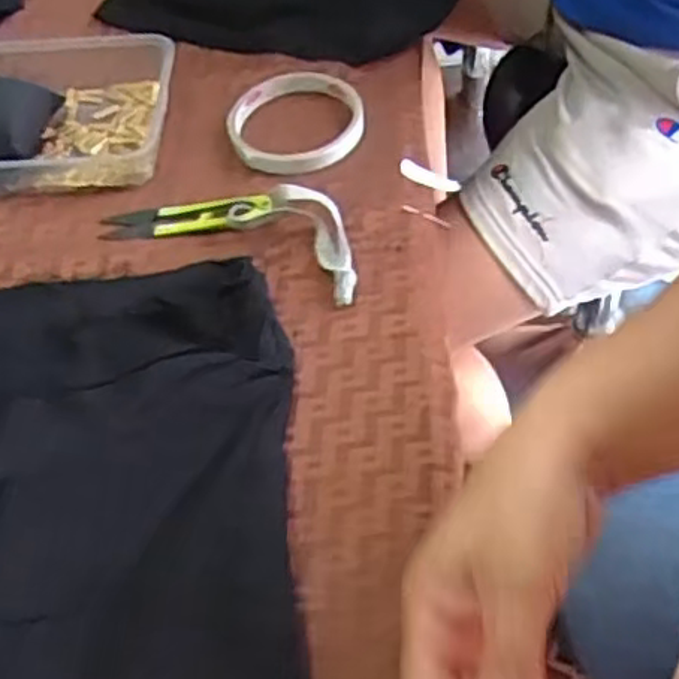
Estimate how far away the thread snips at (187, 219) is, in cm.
51.0
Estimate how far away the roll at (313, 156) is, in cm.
56.3
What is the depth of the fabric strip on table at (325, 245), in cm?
48.8
